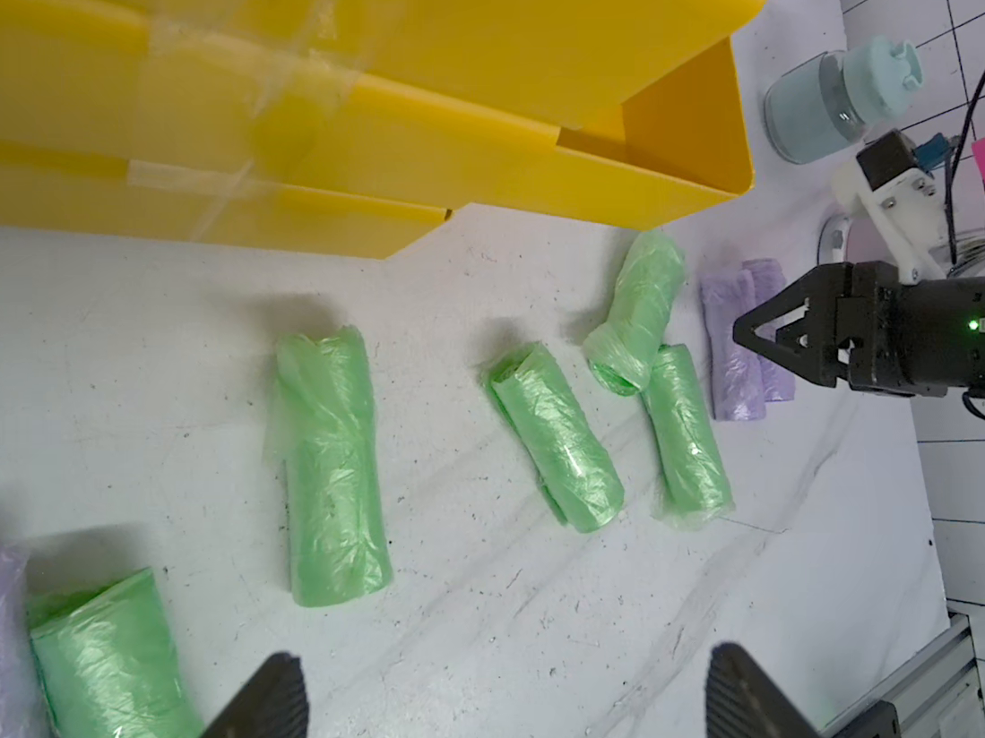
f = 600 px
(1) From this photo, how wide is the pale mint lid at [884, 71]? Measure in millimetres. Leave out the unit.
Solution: 66
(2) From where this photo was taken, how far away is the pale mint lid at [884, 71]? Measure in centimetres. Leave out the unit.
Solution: 50.2
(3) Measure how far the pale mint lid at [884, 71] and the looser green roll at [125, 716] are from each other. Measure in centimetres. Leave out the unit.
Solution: 62.9
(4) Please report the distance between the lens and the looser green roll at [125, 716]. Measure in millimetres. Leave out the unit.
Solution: 202
